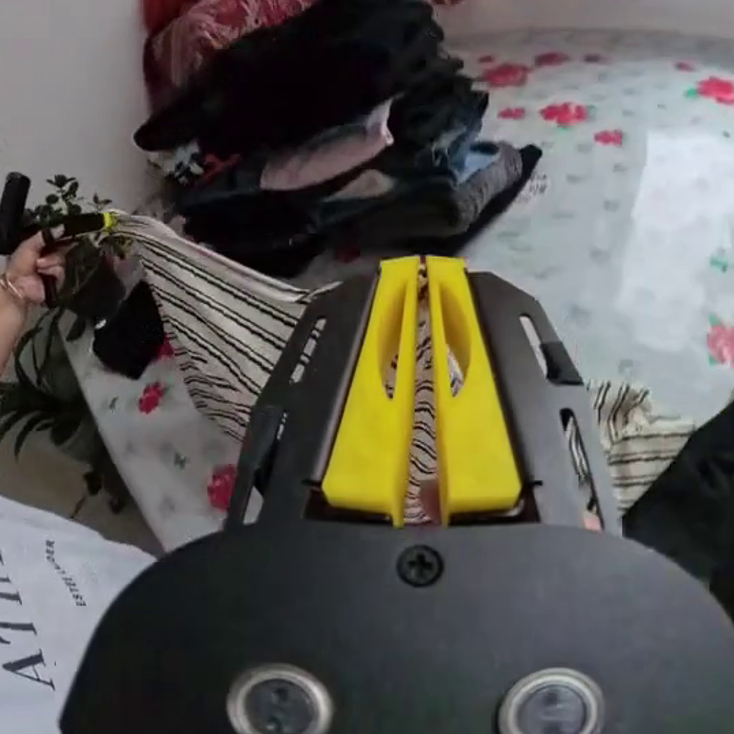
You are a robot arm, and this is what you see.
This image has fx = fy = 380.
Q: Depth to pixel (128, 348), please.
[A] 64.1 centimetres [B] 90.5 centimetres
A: B
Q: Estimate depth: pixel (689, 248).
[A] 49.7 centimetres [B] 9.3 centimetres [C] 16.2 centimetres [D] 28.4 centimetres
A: A
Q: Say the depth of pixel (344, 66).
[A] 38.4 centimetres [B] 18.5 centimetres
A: A
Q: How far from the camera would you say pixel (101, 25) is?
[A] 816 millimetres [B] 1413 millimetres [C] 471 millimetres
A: A
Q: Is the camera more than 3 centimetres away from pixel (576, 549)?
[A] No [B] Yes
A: B
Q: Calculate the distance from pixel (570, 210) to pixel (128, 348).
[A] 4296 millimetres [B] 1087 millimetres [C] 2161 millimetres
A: B
